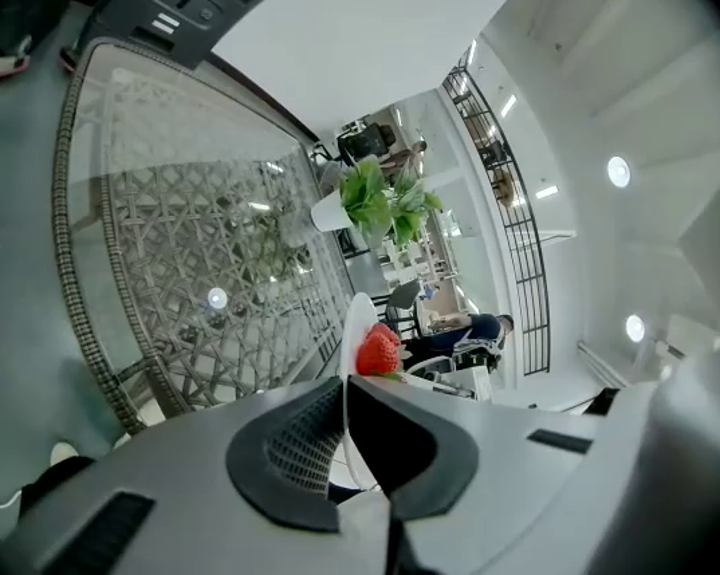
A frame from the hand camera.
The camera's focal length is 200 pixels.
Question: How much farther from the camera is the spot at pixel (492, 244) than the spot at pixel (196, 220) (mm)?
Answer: The gap is 3773 millimeters.

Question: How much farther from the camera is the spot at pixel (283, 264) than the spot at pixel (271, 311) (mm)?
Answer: The gap is 60 millimeters.

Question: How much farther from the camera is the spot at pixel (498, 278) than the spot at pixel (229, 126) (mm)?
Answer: The gap is 3796 millimeters.

